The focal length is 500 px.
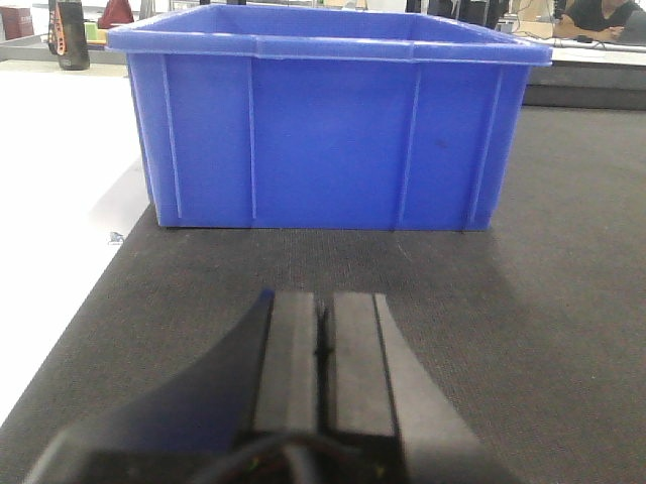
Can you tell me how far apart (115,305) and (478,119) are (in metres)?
0.319

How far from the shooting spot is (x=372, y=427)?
7.2 cm

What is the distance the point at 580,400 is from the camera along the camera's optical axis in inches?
11.17

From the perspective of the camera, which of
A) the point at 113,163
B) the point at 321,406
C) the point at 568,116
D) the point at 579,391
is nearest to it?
the point at 321,406

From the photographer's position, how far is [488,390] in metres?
0.288

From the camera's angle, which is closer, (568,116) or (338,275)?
(338,275)

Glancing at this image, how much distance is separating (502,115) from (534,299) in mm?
154

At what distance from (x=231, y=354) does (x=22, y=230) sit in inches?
19.87

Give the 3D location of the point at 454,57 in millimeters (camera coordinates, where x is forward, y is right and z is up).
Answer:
(389, 111, 125)

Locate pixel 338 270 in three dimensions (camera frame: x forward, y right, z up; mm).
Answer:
(397, 21, -42)

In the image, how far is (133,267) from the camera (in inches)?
15.43

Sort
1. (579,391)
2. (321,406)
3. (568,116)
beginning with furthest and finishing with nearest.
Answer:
(568,116)
(579,391)
(321,406)

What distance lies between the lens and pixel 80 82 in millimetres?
1173

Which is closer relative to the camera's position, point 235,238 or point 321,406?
point 321,406

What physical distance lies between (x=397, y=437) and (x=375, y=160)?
37.3 cm

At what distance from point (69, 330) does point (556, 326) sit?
12.89 inches

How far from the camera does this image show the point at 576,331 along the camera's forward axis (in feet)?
1.125

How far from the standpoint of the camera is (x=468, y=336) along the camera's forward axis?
332 millimetres

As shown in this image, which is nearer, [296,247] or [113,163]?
[296,247]

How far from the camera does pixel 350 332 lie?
97 mm

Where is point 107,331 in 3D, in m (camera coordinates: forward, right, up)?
(0.323, -0.132, -0.073)

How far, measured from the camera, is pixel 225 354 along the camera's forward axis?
0.088 m

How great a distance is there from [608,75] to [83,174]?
3.200 feet
